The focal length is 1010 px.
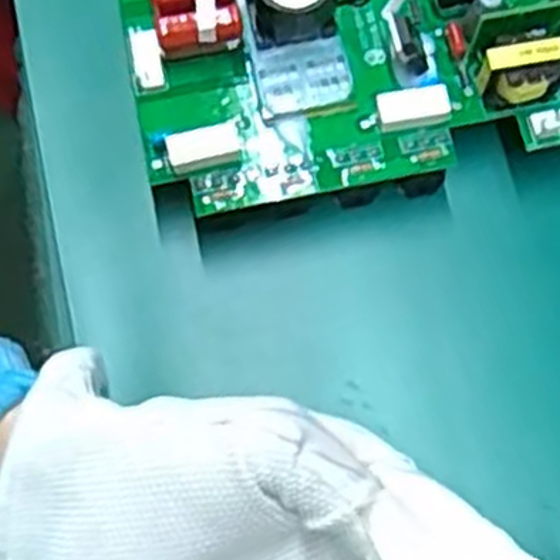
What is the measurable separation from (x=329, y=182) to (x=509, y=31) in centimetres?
7.4

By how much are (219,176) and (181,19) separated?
5.0 cm

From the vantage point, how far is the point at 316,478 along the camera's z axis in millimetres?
255

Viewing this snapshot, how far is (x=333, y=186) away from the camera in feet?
1.042

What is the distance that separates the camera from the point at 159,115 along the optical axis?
0.321 meters

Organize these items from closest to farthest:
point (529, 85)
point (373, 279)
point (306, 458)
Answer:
1. point (306, 458)
2. point (529, 85)
3. point (373, 279)

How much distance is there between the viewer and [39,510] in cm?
28.2

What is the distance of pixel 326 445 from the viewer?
0.259m

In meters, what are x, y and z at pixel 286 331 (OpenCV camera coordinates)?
(0.002, 0.017, 0.334)

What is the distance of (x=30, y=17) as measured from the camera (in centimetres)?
36.8

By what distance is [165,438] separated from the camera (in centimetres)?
26.5

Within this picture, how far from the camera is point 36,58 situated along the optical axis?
0.365 metres

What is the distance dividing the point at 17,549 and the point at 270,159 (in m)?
0.135

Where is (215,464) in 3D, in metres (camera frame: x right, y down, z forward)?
(-0.016, 0.046, 0.256)

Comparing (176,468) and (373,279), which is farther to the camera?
(373,279)

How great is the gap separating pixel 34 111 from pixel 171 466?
0.156 meters

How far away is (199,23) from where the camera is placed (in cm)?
30.8

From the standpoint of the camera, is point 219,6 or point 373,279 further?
point 373,279

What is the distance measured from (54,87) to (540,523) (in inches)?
8.76

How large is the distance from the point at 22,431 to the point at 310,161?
11.8 centimetres

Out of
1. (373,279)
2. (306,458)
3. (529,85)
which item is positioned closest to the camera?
(306,458)

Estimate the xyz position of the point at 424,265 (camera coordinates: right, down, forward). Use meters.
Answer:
(0.049, -0.005, 0.342)

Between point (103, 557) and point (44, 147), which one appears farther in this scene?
point (44, 147)
